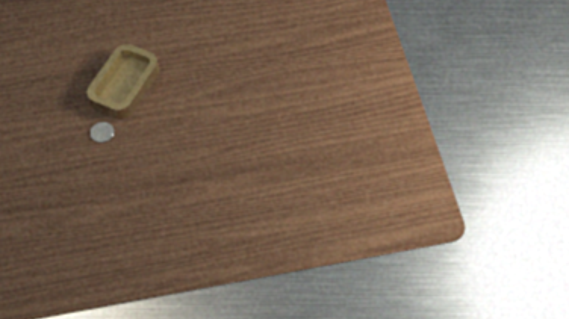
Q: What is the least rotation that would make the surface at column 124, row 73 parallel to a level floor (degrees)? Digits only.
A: 1
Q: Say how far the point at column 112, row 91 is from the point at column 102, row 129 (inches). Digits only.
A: 1.7
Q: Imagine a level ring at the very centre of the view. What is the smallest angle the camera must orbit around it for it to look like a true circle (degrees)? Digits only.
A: 31
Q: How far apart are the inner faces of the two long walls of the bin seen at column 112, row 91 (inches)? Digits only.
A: 1.4
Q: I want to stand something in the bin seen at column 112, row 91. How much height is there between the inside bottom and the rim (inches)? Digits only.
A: 0.4
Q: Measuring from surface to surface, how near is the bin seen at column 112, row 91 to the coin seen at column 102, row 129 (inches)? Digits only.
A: 0.4
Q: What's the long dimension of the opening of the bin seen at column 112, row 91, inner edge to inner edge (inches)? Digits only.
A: 2.5
